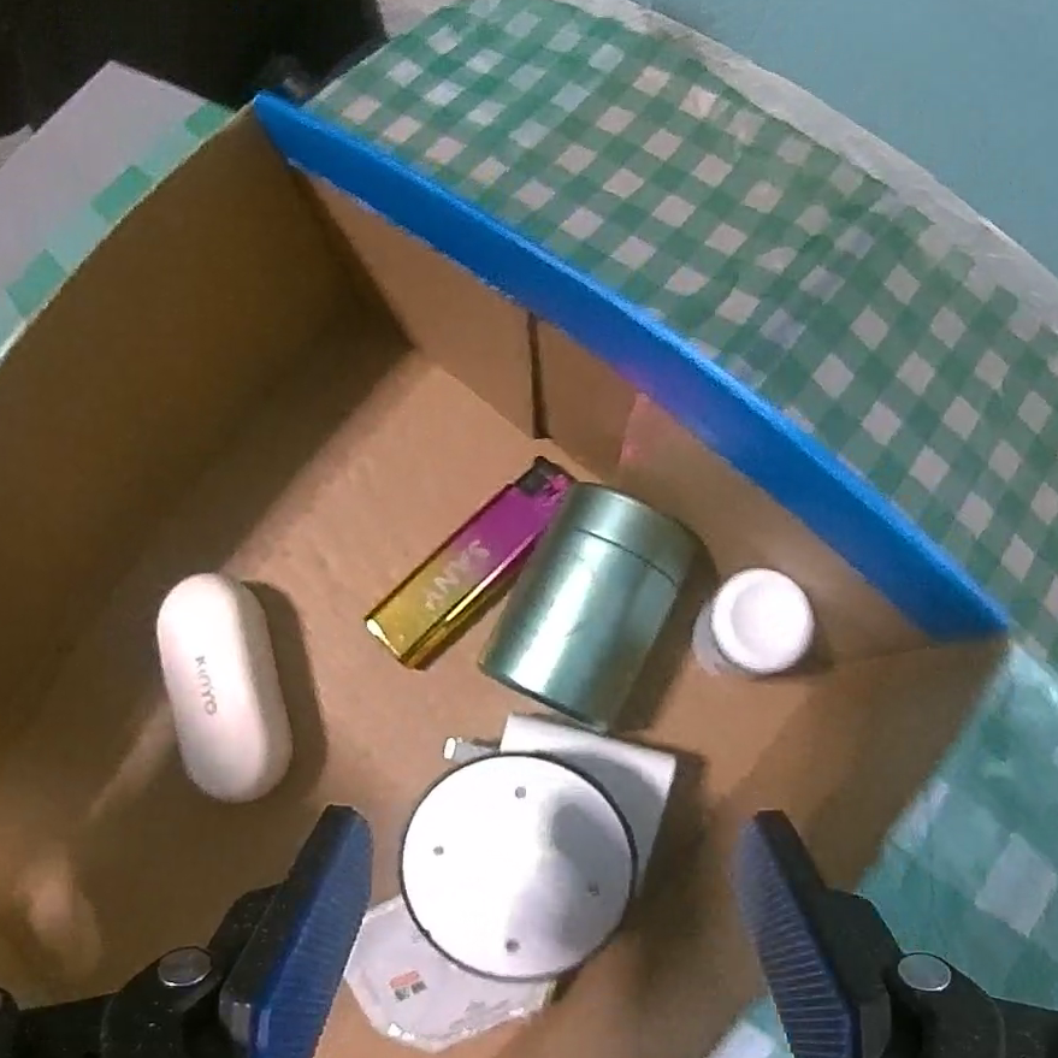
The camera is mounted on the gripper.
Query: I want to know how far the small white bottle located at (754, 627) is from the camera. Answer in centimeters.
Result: roughly 19.0 cm
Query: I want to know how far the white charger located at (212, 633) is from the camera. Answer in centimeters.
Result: roughly 21.5 cm
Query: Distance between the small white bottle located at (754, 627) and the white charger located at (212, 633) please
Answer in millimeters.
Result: roughly 161 mm
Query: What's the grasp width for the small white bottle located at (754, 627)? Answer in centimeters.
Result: roughly 3.2 cm
